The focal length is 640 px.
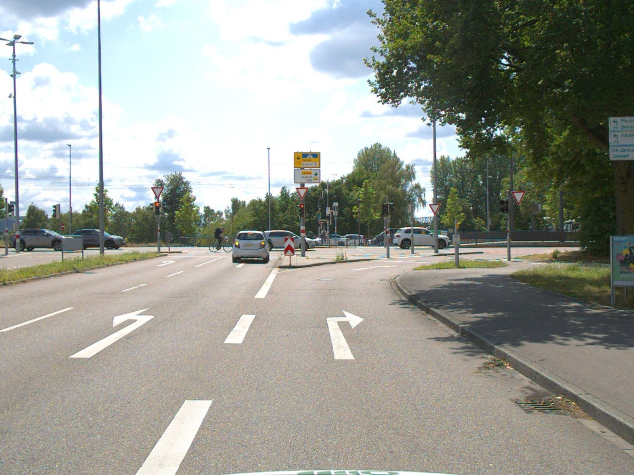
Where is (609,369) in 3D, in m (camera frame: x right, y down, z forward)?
(3.03, 1.30, 6.65)

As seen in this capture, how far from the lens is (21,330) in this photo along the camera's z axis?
31.7ft

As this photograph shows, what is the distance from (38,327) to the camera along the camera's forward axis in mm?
9829

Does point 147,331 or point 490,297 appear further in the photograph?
point 490,297

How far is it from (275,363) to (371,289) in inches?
386

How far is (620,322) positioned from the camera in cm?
965

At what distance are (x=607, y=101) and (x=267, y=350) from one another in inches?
386

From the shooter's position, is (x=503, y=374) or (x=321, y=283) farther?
(x=321, y=283)

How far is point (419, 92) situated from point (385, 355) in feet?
42.0

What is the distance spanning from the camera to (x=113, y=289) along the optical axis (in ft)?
52.8

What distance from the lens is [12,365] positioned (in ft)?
23.4

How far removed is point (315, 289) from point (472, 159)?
7.78 metres

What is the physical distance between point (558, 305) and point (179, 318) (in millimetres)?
6777

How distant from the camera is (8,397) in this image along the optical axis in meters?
5.74

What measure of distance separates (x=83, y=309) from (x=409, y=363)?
7.15 m

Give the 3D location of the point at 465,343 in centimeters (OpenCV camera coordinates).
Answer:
(208, 141, 898)

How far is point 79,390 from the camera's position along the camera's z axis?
604cm

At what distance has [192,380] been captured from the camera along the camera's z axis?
6587 mm

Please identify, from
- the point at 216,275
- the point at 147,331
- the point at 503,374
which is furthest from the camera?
the point at 216,275

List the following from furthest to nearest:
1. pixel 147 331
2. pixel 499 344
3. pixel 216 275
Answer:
1. pixel 216 275
2. pixel 147 331
3. pixel 499 344

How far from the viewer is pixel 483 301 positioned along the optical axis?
12.7 metres

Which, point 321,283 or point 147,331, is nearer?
point 147,331

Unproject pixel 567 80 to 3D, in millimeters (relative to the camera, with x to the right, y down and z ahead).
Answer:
(5495, -3282, 14032)
